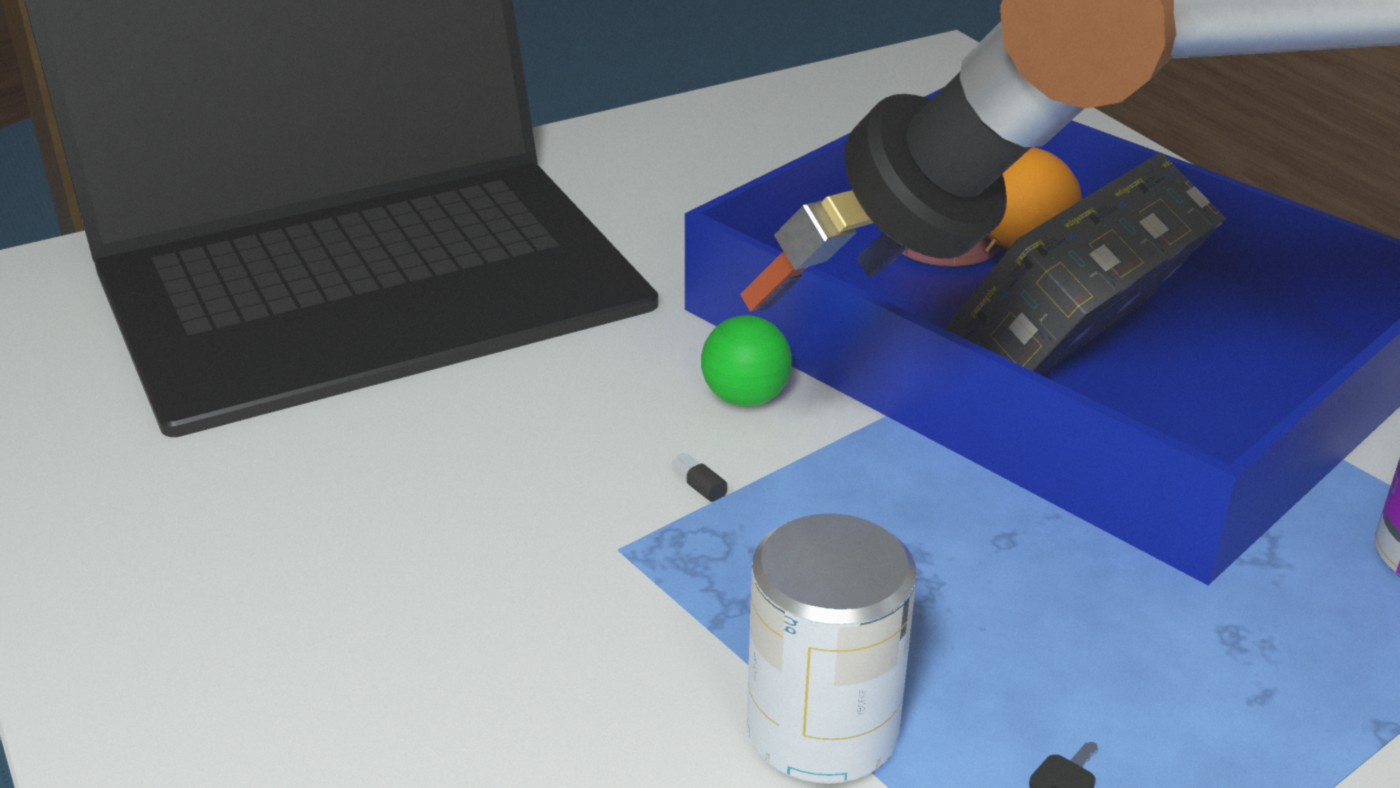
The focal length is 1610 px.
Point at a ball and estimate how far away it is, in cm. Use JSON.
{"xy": [746, 361], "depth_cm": 97.7}
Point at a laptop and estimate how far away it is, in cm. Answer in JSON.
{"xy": [315, 195], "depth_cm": 119.1}
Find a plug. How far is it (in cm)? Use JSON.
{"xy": [700, 477], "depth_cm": 93.6}
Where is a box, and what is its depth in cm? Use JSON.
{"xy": [1087, 266], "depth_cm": 96.4}
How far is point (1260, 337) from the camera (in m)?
1.076
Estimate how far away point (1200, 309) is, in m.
1.104
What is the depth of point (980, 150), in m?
0.716
